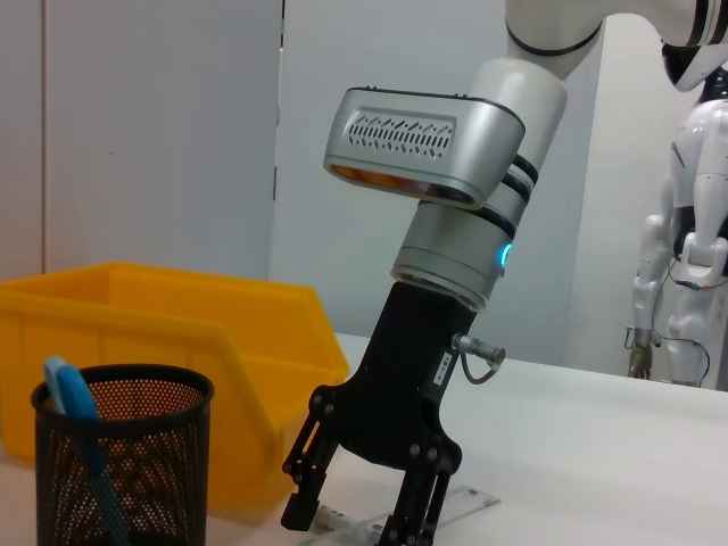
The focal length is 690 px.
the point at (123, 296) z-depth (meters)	0.571
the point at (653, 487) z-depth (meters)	0.506
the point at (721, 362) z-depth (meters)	1.887
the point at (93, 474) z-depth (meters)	0.300
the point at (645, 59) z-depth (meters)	2.379
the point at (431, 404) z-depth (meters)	0.352
